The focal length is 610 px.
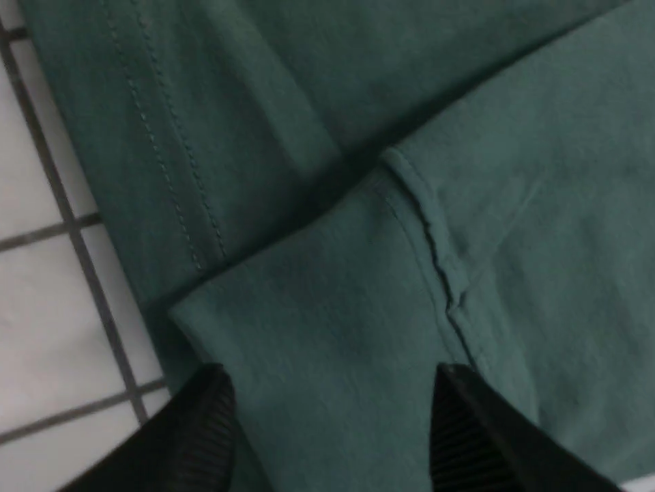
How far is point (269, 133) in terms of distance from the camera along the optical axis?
13.2cm

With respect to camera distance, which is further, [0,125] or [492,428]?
[0,125]

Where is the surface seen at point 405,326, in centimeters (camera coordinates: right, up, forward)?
(1.7, -1.8, 13.6)

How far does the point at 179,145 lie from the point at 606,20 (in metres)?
0.109

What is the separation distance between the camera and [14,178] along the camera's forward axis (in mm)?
127

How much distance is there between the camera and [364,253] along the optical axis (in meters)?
0.133

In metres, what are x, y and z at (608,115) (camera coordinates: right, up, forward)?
(0.071, 0.033, 0.157)

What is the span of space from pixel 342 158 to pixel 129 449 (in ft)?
0.256

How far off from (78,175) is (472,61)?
93 mm

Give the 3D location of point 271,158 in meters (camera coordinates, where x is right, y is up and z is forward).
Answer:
(-0.012, 0.019, 0.132)

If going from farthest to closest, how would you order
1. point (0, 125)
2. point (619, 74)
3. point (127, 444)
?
1. point (619, 74)
2. point (0, 125)
3. point (127, 444)

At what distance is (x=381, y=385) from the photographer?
0.449 feet

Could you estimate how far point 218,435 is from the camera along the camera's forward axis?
0.100 metres

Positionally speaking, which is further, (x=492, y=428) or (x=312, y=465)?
(x=312, y=465)

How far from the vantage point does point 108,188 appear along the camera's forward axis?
129mm

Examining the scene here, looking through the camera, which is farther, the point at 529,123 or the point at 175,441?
the point at 529,123

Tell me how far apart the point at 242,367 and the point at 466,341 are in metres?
0.052

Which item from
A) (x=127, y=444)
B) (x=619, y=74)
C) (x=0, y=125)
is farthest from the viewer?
(x=619, y=74)

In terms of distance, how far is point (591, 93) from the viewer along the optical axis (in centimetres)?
15.4

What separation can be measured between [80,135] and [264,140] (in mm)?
38

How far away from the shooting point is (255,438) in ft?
0.442

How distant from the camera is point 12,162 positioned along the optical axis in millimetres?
127

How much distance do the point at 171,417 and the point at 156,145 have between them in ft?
0.201
